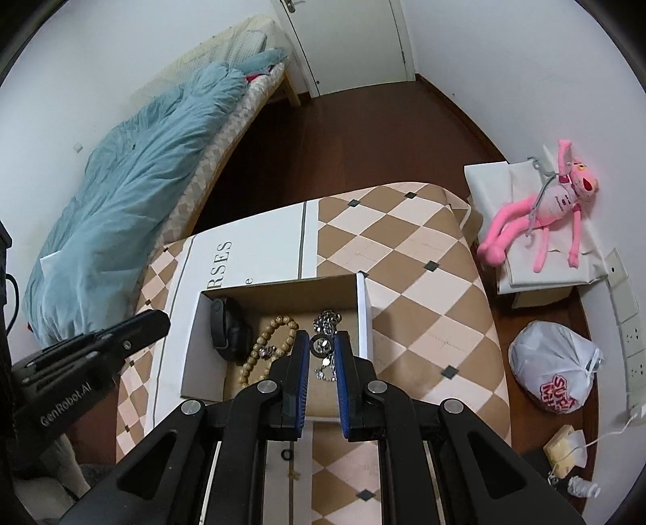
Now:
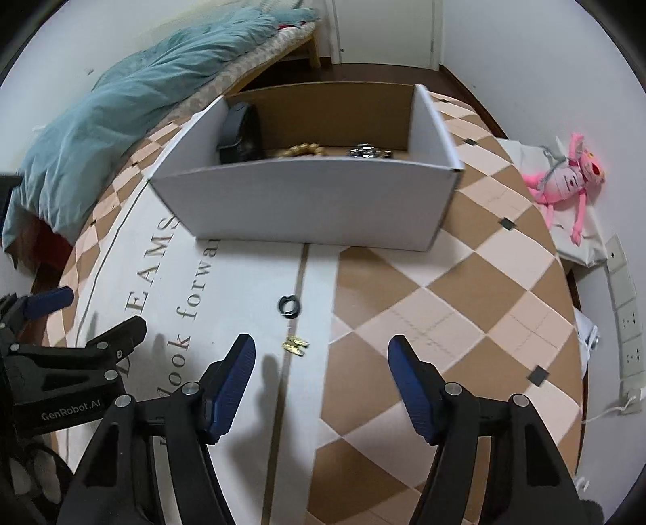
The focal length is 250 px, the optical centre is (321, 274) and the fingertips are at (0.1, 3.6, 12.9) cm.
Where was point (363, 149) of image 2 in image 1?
[325, 318]
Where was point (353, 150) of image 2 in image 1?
[317, 321]
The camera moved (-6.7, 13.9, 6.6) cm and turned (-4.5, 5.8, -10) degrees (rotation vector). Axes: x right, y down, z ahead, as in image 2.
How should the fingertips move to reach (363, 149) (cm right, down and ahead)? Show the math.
Match in image 1: (325, 318)
Lens distortion: too large to triangulate
Depth ≈ 19.8 cm
Right of the camera ≈ 3.8 cm
Down from the camera ≈ -11.1 cm
From the fingertips = (right, down, depth) − fingertips = (3.8, -11.1, 19.8) − (0.1, 3.6, 12.9) = (3.7, -14.7, 6.9) cm
Between the fingers? no
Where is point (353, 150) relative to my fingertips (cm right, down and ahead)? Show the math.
Match in image 1: (317, 321)
Lens distortion: too large to triangulate
Depth ≈ 20.3 cm
Right of the camera ≈ 2.9 cm
Down from the camera ≈ -11.2 cm
From the fingertips = (right, down, depth) − fingertips = (2.9, -11.2, 20.3) − (0.1, 3.6, 12.9) = (2.8, -14.8, 7.4) cm
Between the fingers? no
